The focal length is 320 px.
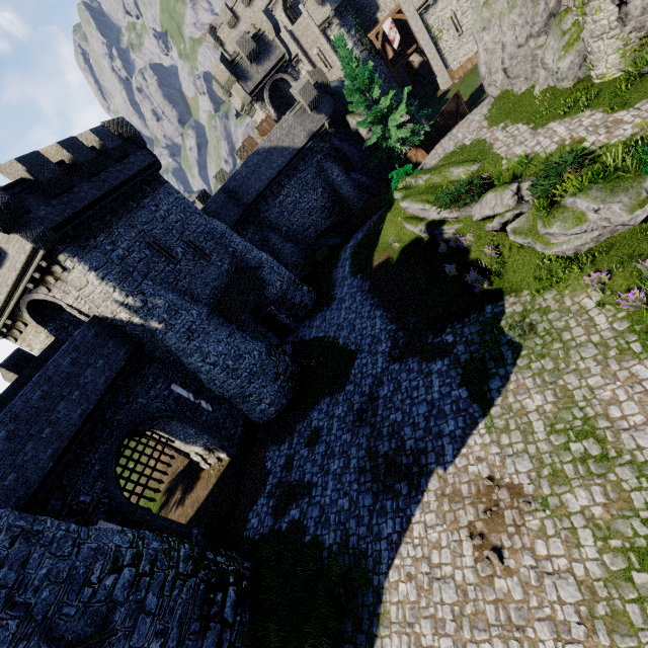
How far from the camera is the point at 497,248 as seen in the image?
48.3ft

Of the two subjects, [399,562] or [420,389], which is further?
[420,389]

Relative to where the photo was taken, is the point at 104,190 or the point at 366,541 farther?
the point at 104,190

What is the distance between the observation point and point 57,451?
44.2 feet

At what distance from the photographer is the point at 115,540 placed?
11391mm

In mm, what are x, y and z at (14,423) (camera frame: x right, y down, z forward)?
(-12277, 3958, 12859)

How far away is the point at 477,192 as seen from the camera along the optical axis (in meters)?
15.2

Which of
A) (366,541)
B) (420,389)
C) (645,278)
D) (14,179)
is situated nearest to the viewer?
(645,278)

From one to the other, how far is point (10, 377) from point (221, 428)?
442 inches

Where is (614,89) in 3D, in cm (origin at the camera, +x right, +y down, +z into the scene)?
(1151, -930, 1285)

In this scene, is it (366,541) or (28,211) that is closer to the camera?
(366,541)

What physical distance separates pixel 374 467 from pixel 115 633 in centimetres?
928

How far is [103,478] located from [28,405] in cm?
444

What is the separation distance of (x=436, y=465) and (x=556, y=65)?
1869 cm

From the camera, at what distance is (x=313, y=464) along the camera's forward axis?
15.2 meters

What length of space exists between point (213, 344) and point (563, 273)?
1619cm

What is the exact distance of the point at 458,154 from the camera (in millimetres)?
18703

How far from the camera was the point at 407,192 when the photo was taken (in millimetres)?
20375

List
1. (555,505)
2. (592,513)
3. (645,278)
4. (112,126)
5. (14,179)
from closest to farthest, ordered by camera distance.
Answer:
(592,513) → (555,505) → (645,278) → (14,179) → (112,126)

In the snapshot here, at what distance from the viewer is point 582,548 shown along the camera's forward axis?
7.30m

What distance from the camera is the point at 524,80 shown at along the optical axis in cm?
1788

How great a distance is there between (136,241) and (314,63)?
36.7 m

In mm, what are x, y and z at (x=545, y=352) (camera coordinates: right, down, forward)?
(7212, 941, 10562)
